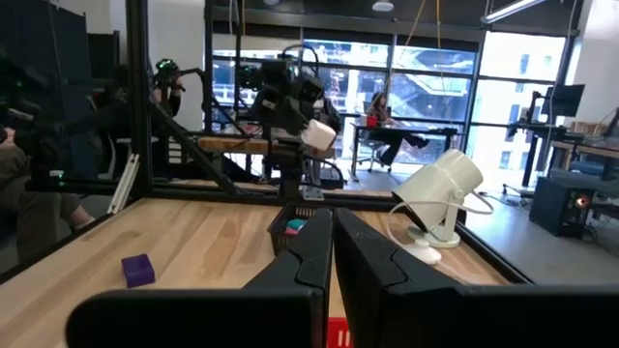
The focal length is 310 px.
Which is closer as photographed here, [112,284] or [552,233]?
[112,284]

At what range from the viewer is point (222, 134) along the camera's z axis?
188.0 centimetres

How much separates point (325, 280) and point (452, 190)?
0.58m

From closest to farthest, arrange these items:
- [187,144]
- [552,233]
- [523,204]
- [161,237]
[161,237]
[187,144]
[552,233]
[523,204]

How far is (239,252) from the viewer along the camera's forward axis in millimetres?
533

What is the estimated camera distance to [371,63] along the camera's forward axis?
155.79 inches

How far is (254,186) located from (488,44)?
13.793ft

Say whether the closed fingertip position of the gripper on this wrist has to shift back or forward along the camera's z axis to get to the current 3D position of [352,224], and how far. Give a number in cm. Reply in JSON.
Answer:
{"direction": "back", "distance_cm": 2.1}

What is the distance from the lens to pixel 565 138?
122.57 inches

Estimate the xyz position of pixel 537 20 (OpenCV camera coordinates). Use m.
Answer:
(2.843, -1.855, 3.833)

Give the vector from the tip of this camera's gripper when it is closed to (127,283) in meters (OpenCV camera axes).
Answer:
(-0.252, 0.133, 0.307)

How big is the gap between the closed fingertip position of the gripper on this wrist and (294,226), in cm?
45.8

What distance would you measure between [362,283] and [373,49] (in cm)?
422.8

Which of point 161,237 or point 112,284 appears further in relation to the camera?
point 161,237

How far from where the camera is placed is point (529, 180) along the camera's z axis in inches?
141.81

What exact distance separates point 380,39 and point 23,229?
3.83 meters

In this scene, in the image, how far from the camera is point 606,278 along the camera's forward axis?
2072mm

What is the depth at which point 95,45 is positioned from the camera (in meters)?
3.18

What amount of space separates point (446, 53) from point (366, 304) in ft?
14.78

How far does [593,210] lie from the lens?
9.021 ft

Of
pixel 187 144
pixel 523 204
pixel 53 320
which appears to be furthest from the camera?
pixel 523 204

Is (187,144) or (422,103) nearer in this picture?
(187,144)

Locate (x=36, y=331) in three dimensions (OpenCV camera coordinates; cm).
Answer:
(-29.1, 17.2, 33.3)

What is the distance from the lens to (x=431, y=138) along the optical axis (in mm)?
3972

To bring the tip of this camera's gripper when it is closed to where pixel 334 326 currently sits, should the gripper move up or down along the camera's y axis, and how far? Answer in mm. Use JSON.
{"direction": "down", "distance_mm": 130}

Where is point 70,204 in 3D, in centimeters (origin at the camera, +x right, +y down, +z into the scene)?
(-109.8, 15.6, 143.3)

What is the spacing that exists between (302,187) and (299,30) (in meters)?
3.52
